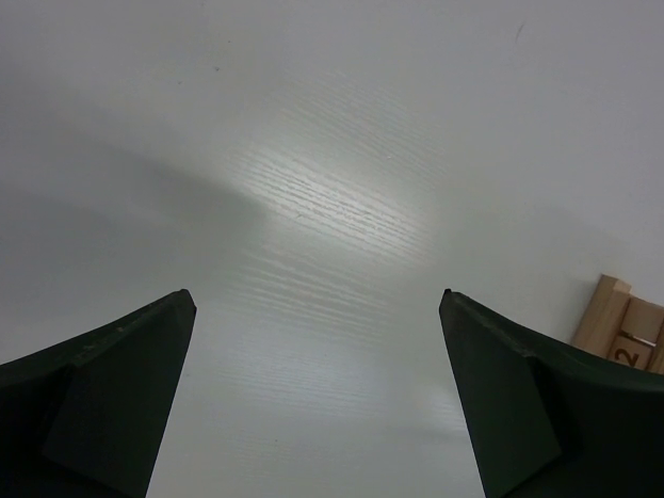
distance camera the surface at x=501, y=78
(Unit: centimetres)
29.4 cm

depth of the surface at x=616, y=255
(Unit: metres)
0.389 m

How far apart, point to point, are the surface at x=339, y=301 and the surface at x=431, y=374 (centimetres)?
11.0 cm

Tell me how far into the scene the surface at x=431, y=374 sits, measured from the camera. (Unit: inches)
13.2 in

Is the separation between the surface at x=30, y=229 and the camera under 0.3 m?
yes

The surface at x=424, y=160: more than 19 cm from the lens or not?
yes

